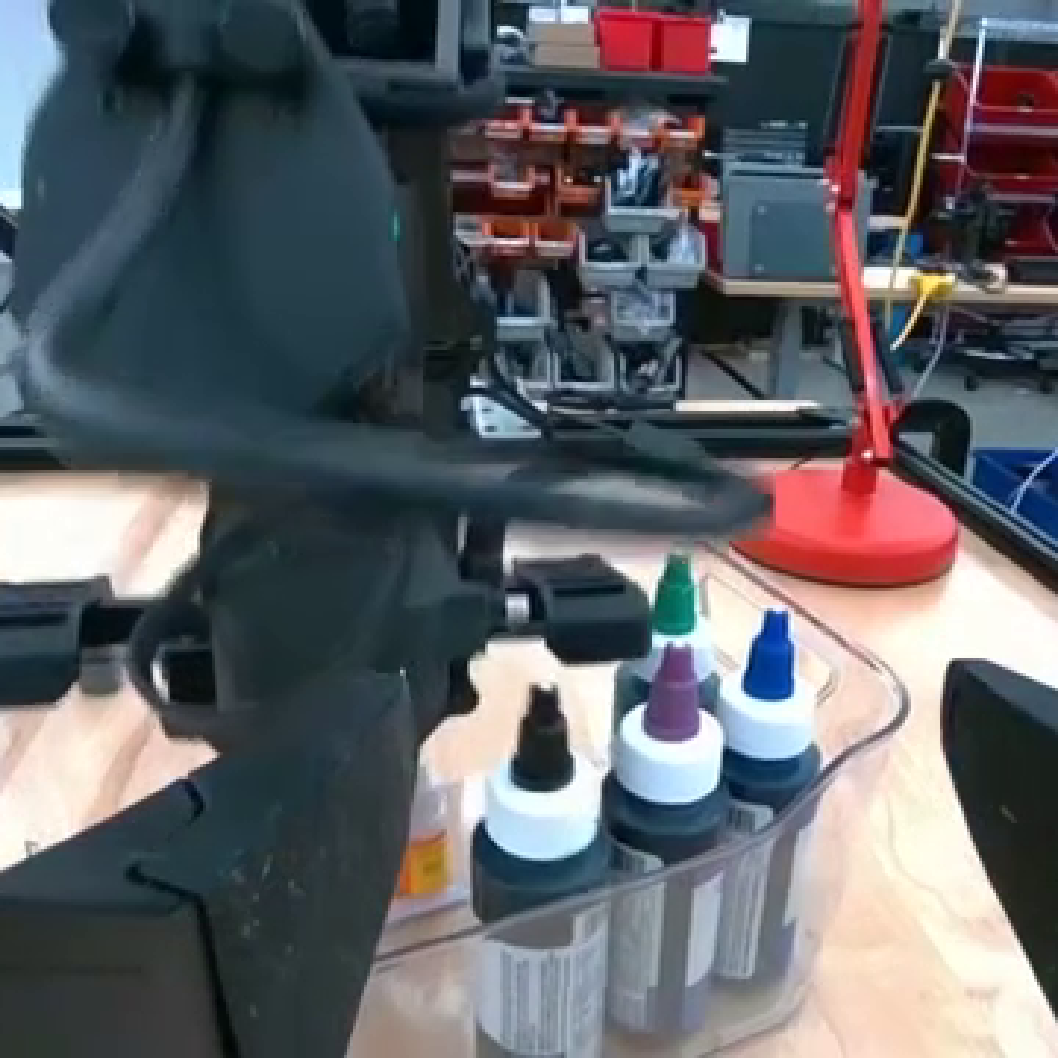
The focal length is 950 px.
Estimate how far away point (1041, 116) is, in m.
3.454
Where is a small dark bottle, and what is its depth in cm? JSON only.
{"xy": [539, 841], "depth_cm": 22.3}
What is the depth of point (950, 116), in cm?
347.4
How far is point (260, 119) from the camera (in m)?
0.151
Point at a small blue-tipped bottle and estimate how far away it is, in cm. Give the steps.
Position in the image: (768, 703)
Edges: (765, 986), (769, 613)
Size in the image = sqrt((769 - 765)^2 + (986 - 613)^2) = 373 px
Actual size ≈ 10.5 cm
Distance = focal length * actual size / size in the image = 950 * 10.5 / 373 = 26.7 cm
